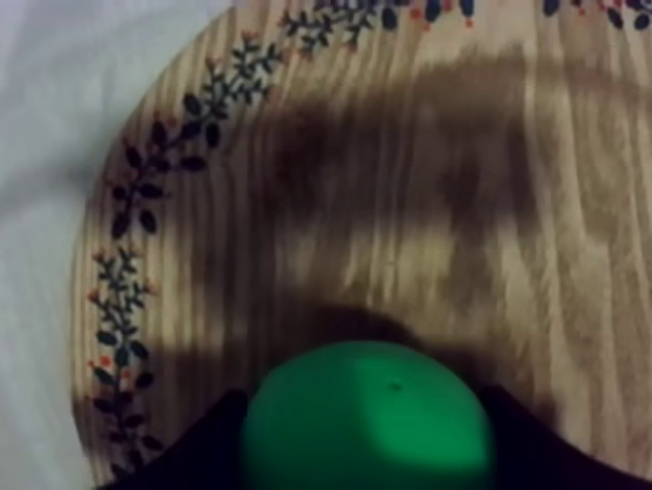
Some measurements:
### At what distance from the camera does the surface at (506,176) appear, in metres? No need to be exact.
Roughly 0.15 metres from the viewpoint.

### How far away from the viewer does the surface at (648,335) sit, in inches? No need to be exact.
About 6 inches.

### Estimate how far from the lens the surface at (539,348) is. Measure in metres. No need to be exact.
Looks like 0.15 metres.

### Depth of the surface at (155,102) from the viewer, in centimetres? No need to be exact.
That's 16 centimetres.

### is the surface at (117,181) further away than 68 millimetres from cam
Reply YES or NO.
YES

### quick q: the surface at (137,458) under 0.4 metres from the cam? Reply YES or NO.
YES

